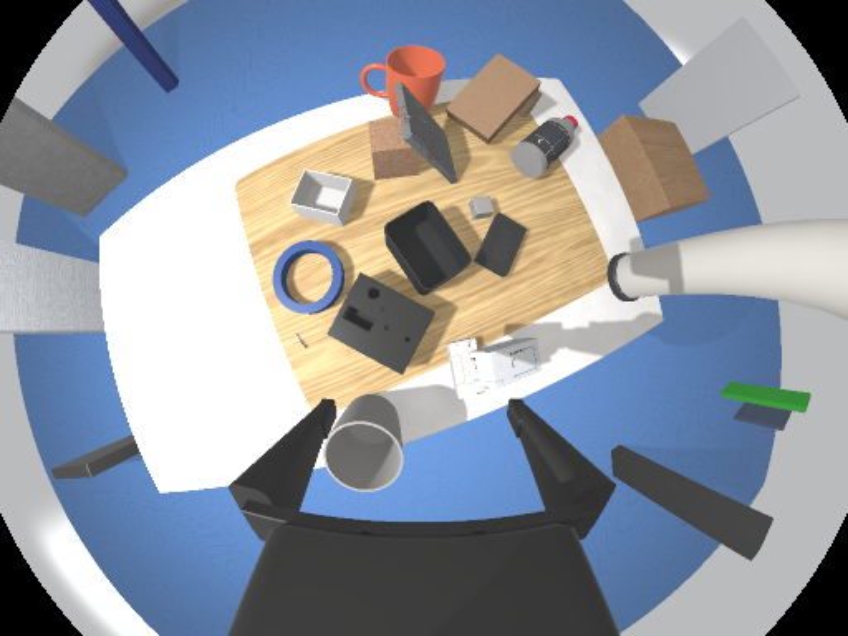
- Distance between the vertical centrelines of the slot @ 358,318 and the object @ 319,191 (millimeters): 183
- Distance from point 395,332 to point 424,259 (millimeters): 122
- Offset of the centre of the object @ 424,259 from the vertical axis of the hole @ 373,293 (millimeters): 90
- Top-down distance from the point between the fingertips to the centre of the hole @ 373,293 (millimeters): 96
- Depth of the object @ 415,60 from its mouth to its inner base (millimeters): 108
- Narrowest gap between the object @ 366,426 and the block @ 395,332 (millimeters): 47
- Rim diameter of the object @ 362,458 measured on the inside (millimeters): 78
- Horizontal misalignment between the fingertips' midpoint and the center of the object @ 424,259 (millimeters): 150
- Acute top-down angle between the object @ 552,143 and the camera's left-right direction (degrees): 47
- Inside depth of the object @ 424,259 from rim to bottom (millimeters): 60
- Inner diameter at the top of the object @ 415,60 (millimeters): 82
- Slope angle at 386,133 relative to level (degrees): 0
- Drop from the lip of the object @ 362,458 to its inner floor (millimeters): 123
